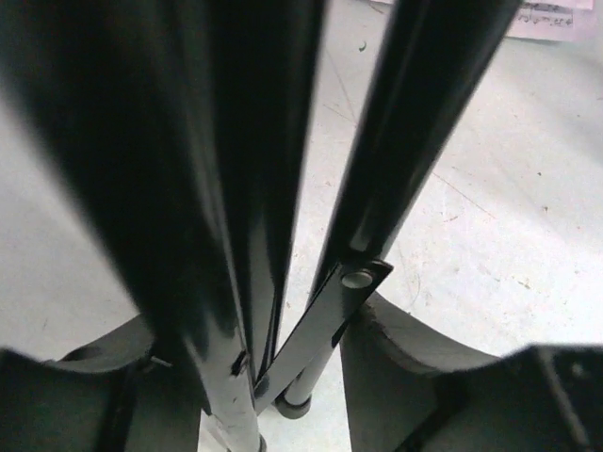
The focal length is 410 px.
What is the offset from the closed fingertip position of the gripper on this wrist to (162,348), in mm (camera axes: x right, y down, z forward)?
(-19, 4, -75)

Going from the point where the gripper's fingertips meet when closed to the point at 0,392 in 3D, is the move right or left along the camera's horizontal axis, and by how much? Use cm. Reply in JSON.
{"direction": "left", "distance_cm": 1.6}

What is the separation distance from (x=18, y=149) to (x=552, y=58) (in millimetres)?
414

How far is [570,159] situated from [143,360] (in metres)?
0.321

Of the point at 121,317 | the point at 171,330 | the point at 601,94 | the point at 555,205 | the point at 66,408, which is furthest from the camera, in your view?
the point at 601,94

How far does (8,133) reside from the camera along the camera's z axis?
0.282m

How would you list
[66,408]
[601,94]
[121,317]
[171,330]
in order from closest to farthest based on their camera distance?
[66,408], [171,330], [121,317], [601,94]

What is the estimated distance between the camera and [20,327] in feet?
0.743

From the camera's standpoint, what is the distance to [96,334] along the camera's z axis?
22.7 centimetres

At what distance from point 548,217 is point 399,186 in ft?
0.819

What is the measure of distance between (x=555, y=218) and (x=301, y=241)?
169 mm

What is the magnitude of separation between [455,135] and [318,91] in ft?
0.345

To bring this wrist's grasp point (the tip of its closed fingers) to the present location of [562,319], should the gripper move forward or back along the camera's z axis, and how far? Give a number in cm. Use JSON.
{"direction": "forward", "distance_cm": 9.5}

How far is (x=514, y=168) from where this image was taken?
0.287 metres

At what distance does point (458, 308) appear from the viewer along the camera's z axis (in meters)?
0.244

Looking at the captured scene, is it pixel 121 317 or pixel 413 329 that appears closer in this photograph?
pixel 413 329

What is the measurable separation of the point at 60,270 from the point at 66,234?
24 millimetres

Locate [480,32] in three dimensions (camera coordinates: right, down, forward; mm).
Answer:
(22, -24, 51)

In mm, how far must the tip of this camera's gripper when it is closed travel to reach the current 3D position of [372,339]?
69

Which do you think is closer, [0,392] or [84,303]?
[0,392]

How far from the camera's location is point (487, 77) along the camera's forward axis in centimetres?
32.1

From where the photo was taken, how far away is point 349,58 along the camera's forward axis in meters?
0.323

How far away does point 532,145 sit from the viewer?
29.5cm

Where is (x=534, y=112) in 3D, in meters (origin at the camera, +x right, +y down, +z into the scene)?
(0.174, -0.085, 0.308)

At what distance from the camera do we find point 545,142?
0.974 ft

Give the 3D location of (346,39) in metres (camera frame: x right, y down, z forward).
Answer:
(0.036, -0.153, 0.332)

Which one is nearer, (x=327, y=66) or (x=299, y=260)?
(x=299, y=260)
